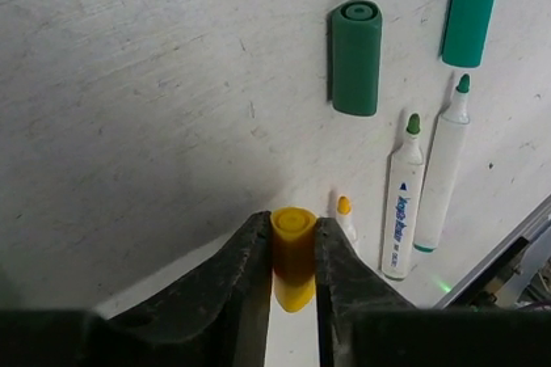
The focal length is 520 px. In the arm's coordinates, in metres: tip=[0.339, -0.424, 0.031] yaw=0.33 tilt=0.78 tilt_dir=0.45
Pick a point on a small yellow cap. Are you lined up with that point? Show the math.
Small yellow cap: at (291, 223)
Spot straight below the gripper: (266, 204)
Error right in the image ~ -0.002 m
Error up in the image ~ 0.006 m (measured parallel to the ground, though from here the point appears below the landing spot)
Image right, in the arm's axes = (cos(yaw), sin(yaw)) = (cos(0.33), sin(0.33)) = (0.946, 0.324)
Image up, in the arm's axes = (-sin(yaw), cos(yaw)) = (-0.324, 0.946)
Move = error right * image right + error up * image up = -0.002 * (0.946, 0.324) + 0.006 * (-0.324, 0.946) = (-0.004, 0.005) m
Target = tip + move = (0.339, -0.424) + (-0.004, 0.005) = (0.335, -0.419) m
Length of the move = sqrt((-0.004)**2 + 0.005**2) = 0.006 m
Lined up (within 0.02 m)? 0.006 < 0.02, so yes
